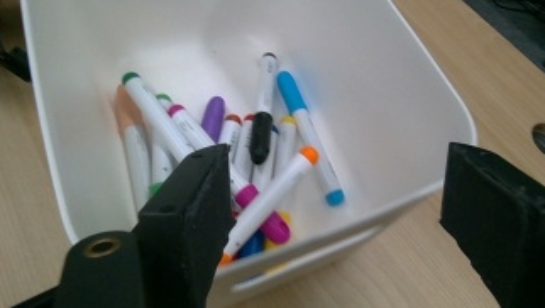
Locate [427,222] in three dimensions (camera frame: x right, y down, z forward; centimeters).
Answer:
(13.1, 5.8, 30.2)

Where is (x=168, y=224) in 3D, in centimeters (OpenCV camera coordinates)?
(-1.9, 1.3, 6.9)

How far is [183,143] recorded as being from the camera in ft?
0.890

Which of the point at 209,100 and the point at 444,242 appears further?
the point at 209,100

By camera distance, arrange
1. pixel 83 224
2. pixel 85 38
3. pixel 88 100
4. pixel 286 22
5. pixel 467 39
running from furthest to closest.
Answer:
pixel 467 39 > pixel 286 22 > pixel 85 38 > pixel 88 100 > pixel 83 224

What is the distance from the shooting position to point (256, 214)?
256 mm

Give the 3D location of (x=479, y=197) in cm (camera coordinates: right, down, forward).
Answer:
(4.7, 1.0, 7.9)

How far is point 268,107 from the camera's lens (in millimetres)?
319

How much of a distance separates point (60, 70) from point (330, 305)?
0.222 m

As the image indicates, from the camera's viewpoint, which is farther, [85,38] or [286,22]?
[286,22]

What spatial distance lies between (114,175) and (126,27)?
136mm

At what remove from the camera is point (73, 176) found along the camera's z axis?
14.8 cm

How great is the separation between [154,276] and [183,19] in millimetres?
304

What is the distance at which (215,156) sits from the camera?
0.305ft

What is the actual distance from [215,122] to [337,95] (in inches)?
4.00

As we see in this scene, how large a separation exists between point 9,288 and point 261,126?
19.5 cm

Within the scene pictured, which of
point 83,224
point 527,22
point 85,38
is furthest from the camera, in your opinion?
point 527,22

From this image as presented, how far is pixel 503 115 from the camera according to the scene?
0.373m

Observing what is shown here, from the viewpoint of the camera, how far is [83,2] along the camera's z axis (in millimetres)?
278

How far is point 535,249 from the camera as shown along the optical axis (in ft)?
0.212

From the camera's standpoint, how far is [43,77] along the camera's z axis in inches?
6.13

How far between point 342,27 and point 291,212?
145 mm

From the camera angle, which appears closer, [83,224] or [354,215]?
[83,224]
